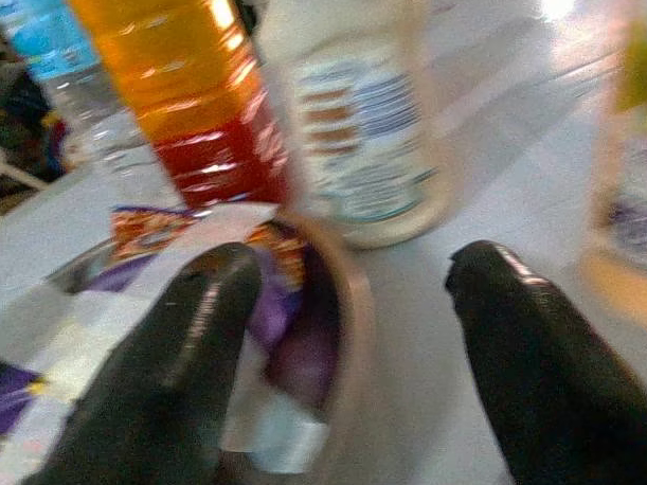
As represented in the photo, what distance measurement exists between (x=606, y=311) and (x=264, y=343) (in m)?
0.103

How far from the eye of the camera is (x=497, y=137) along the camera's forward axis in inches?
8.91

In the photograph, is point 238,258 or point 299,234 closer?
point 238,258

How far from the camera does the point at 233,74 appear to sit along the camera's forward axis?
6.63 inches

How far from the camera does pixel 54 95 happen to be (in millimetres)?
224

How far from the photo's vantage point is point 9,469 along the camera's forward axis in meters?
0.110

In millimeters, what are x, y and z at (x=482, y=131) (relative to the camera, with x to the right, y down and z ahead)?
(87, -61, 233)

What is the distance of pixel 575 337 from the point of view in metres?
0.064

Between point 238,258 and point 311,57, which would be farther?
point 311,57

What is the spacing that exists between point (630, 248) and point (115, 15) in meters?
0.184

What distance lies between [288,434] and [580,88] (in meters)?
0.247

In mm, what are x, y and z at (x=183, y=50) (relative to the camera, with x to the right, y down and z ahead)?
(-52, -71, 156)

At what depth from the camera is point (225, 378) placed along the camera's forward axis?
0.248ft

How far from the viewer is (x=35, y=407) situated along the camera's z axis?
122 mm

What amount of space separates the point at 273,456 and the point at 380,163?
0.308ft

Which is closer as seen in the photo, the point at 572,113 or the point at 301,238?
the point at 301,238

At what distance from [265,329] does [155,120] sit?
0.355 feet

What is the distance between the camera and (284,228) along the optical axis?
16.3cm

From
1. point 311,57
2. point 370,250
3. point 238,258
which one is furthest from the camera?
point 370,250

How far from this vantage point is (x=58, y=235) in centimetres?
28.1

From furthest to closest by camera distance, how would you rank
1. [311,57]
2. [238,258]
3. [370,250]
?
1. [370,250]
2. [311,57]
3. [238,258]

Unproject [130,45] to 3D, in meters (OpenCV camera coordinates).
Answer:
(-0.073, -0.074, 0.158)

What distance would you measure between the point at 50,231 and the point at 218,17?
214 mm
